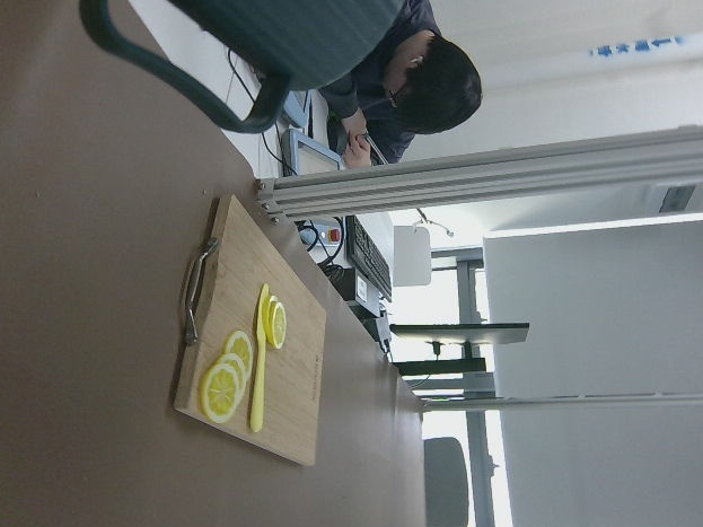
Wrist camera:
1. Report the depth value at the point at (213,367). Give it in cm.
Roughly 50.5 centimetres.
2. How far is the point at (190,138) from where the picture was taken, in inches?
Roughly 21.5 inches.
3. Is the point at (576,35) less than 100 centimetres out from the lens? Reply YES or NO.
NO.
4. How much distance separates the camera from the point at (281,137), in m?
Roughly 1.043 metres.
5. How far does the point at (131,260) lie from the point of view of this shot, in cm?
Roughly 44.5 centimetres.
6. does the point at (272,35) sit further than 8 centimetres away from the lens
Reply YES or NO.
YES.
